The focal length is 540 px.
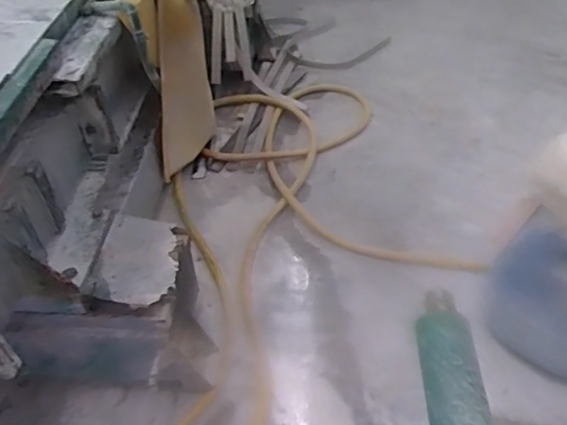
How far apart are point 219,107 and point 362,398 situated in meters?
1.359

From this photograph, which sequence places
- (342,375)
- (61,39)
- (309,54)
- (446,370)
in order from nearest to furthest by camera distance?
(446,370), (61,39), (342,375), (309,54)

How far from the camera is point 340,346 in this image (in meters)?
1.547

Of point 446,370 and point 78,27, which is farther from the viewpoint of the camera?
point 78,27

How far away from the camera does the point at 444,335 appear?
0.838 meters

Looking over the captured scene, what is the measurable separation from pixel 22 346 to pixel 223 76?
1.367 metres

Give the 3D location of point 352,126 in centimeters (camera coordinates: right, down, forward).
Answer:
(28.7, -36.1, 225.7)

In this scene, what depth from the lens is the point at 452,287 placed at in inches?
65.35

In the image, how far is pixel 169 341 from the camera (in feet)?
4.253

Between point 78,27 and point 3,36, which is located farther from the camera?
point 78,27

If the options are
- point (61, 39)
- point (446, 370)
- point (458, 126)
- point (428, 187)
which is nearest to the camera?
point (446, 370)

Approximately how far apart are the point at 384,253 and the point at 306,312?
1.125ft

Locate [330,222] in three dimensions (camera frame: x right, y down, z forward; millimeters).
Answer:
(166, 35, 1892)

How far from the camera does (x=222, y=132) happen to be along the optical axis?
2200 mm

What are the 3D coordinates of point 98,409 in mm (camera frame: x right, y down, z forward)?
(-484, 518, 1434)

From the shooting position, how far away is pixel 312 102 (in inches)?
94.04

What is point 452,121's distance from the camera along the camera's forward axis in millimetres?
2227

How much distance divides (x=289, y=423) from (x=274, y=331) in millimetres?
281

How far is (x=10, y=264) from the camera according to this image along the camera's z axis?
1.137 m

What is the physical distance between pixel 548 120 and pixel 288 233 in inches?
45.89

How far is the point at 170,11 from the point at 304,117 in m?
0.923

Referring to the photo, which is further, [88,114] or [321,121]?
[321,121]

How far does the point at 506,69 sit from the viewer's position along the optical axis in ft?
7.734
